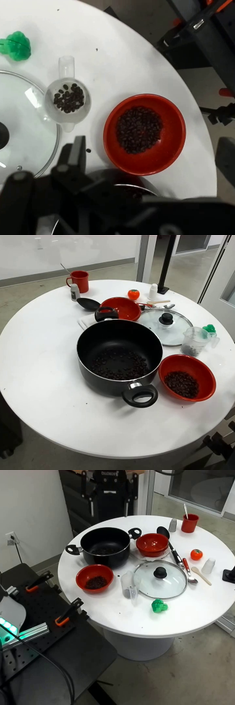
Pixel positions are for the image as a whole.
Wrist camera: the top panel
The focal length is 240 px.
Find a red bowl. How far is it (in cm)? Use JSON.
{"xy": [171, 137], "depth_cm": 52.3}
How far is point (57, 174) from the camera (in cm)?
11.1
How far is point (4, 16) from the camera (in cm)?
46.8
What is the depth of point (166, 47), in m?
0.474
